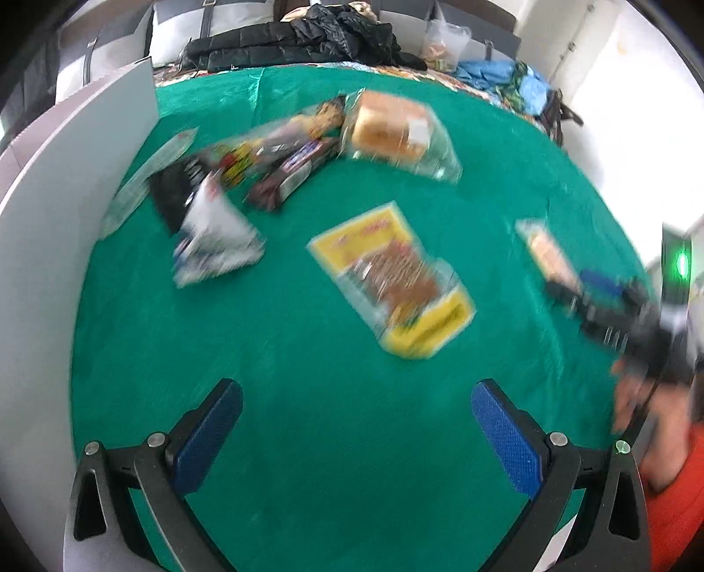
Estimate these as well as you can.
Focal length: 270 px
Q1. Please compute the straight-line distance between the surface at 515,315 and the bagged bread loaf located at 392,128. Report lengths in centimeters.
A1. 18.4 centimetres or so.

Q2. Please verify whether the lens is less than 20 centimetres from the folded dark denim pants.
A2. I'd need a view that shows the folded dark denim pants, and this one doesn't.

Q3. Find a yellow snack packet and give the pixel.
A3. 392,277

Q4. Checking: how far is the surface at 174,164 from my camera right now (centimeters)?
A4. 12.5 centimetres or so.

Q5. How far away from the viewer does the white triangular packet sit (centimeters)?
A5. Estimated at 12.9 centimetres.

